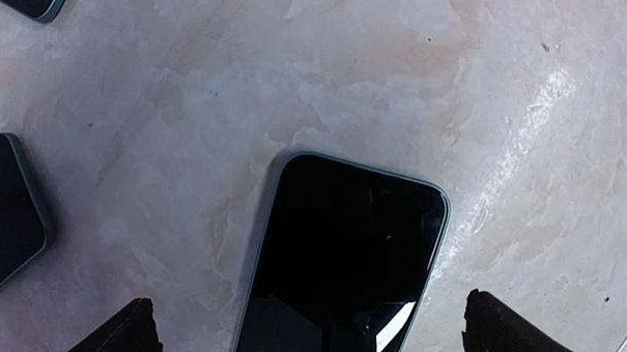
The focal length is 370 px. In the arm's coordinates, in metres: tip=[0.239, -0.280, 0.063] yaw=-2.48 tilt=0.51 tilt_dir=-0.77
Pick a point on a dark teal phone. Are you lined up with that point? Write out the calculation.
Dark teal phone: at (12, 227)
Going straight down, the gripper lands at: (319, 268)
Offset right in the picture: about -0.167 m
Offset up in the picture: about 0.010 m
Picture right, in the arm's axes = (cos(yaw), sin(yaw)) = (cos(-2.48), sin(-2.48)) = (-0.789, -0.614)
Picture up, in the arm's axes = (-sin(yaw), cos(yaw)) = (0.614, -0.789)
Move = offset right * picture right + offset up * picture up = -0.167 * (-0.789, -0.614) + 0.010 * (0.614, -0.789) = (0.138, 0.095) m
Target = tip + move = (0.239, -0.280) + (0.138, 0.095) = (0.377, -0.185) m
Distance to move = sqrt(0.138^2 + 0.095^2) = 0.168 m
Lined up (within 0.02 m)? 0.168 >= 0.02, so no
